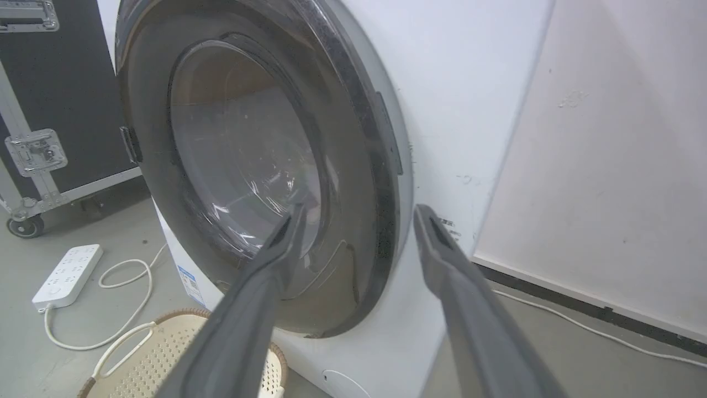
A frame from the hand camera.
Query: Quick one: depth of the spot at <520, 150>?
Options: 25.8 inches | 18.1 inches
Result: 25.8 inches
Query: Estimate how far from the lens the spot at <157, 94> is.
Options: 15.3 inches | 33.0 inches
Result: 15.3 inches
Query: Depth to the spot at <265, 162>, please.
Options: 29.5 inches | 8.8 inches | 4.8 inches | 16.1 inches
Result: 16.1 inches
